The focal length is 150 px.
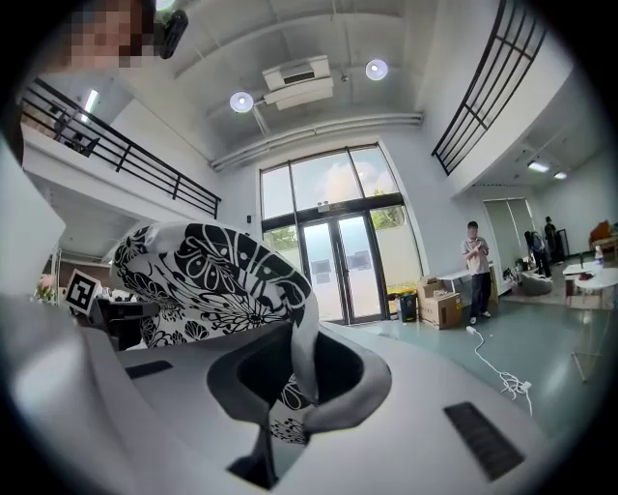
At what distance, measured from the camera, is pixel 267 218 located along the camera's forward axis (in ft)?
11.689

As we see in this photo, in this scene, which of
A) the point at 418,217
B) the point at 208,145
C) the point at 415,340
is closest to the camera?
the point at 415,340

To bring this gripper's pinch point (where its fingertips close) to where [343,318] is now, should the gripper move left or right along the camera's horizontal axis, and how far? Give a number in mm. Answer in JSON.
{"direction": "right", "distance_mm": 798}

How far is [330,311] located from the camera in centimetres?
293.4

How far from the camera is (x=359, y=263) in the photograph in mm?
2956

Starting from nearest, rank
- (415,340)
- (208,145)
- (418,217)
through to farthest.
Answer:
(415,340) → (418,217) → (208,145)

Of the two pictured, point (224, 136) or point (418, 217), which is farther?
point (224, 136)

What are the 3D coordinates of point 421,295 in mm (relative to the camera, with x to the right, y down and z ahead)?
(2044, 801, 2112)

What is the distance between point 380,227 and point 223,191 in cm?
427.3

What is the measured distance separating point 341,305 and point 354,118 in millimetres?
4423

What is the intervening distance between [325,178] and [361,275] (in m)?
2.500

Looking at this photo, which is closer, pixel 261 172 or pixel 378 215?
pixel 378 215

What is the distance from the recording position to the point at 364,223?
3.058 meters

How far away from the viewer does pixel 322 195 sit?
134.31 inches

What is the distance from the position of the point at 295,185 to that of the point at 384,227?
2.423 m

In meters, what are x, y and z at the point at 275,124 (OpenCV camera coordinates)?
(-0.904, -3.824, 3.588)

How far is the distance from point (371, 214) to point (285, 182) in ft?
7.745

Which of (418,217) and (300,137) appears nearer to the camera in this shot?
(418,217)

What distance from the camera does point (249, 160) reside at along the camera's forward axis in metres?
3.757

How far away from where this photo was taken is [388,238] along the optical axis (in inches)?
114.22

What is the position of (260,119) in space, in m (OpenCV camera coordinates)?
(-1.128, -3.260, 2.839)

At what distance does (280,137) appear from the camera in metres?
3.189

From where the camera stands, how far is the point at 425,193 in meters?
2.554

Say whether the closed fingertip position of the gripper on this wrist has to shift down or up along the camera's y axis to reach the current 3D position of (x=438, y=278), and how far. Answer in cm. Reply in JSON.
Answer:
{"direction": "down", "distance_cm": 46.7}

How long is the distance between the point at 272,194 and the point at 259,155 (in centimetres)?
121.7

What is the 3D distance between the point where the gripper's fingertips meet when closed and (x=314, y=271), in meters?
3.077

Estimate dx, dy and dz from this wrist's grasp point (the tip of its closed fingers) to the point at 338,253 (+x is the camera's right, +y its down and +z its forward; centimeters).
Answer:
(71.5, 3.2, 297.3)
